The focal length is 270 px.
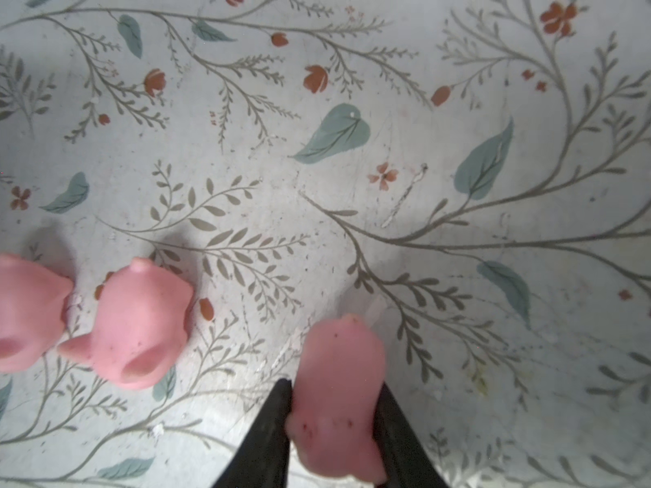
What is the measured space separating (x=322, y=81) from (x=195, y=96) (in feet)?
0.20

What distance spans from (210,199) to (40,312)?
0.269ft

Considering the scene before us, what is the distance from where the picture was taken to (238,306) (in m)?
0.12

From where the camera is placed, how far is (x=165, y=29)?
129mm

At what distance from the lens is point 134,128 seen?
13.0 cm

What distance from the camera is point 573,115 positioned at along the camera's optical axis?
100 mm

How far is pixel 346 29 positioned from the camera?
0.377 feet

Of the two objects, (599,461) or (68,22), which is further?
(68,22)

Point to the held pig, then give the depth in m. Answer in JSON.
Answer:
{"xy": [341, 355], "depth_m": 0.081}

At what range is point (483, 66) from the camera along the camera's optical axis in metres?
0.11

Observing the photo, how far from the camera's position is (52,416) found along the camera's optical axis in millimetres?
133

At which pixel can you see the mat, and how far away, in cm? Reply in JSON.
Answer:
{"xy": [377, 127], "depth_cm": 11.2}

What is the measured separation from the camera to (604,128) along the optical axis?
0.10m

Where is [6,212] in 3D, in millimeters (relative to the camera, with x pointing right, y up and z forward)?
(-160, 15, 141)

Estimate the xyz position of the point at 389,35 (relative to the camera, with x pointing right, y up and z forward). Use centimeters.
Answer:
(2.7, 8.2, 11.2)

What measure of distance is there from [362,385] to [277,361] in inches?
1.91

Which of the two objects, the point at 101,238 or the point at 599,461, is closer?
the point at 599,461

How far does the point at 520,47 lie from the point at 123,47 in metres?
0.18
